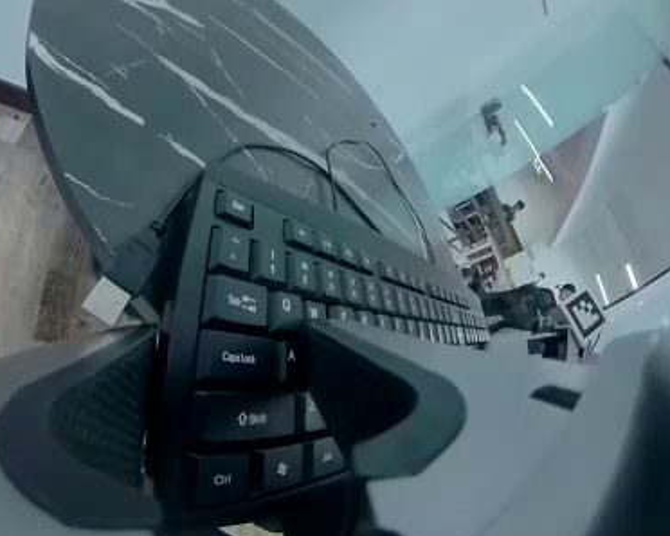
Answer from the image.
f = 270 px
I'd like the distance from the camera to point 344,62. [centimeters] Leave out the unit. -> 68.0
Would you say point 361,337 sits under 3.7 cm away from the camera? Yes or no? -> no
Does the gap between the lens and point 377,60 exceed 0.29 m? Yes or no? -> yes
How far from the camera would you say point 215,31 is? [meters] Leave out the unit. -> 0.185
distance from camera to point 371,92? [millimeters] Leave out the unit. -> 824
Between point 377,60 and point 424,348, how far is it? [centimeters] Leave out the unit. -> 90.5
